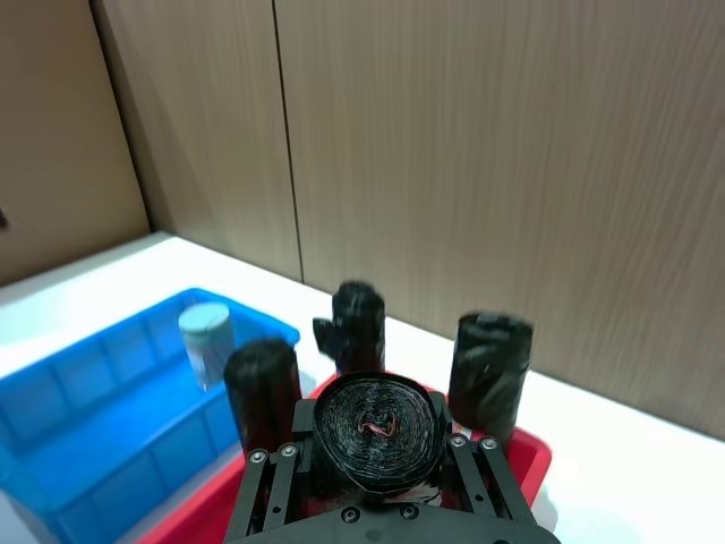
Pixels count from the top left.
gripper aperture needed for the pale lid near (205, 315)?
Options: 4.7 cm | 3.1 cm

4.7 cm

